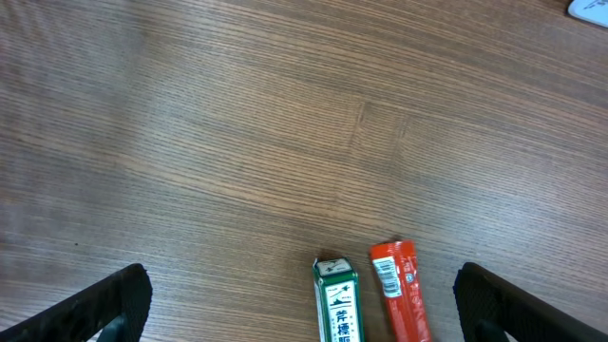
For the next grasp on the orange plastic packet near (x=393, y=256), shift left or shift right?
right

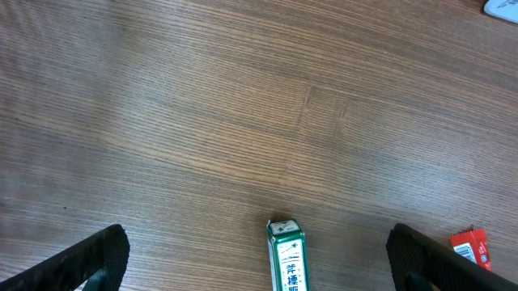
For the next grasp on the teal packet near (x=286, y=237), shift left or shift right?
right

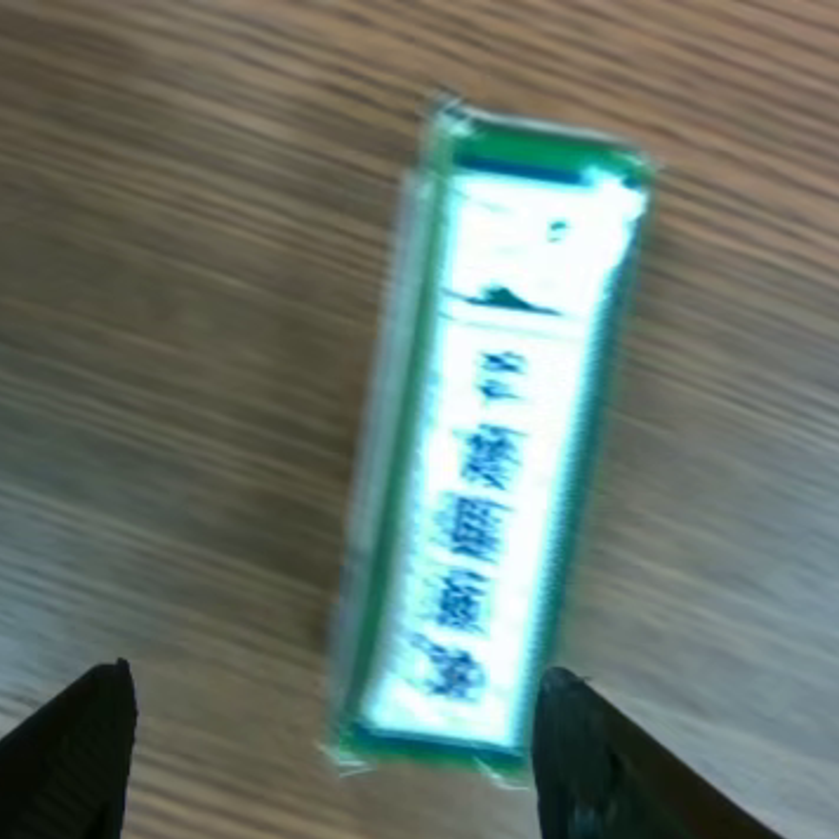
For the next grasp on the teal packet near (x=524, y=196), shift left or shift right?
right

